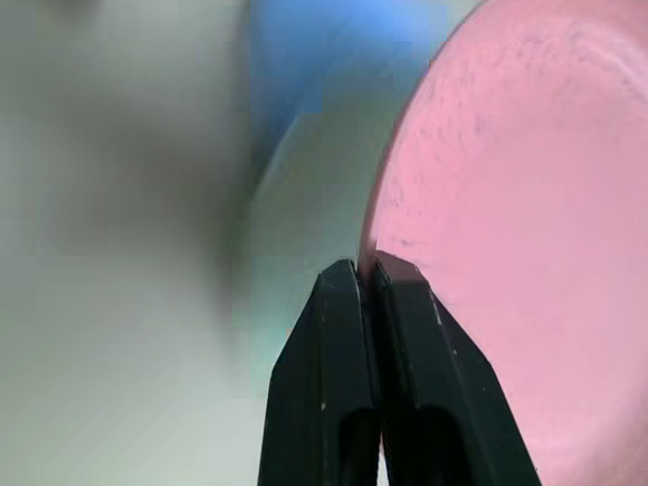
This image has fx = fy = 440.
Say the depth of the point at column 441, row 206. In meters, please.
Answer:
0.125 m
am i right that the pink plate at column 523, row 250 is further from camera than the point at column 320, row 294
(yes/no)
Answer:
yes
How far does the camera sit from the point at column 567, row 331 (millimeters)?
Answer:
149 mm
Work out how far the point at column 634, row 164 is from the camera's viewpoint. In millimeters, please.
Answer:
169 mm
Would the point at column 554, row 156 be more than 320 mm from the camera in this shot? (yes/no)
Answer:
no
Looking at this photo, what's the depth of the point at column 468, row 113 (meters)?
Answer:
0.128 m
